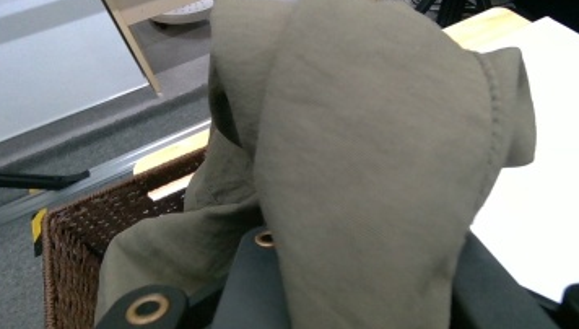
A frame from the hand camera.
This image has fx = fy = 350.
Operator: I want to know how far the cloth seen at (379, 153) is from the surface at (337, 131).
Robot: Approximately 0.9 centimetres.
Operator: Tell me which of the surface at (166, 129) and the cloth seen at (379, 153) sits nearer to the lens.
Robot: The cloth seen at (379, 153), it seems.
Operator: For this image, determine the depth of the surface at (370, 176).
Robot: 6.2 centimetres from the camera.
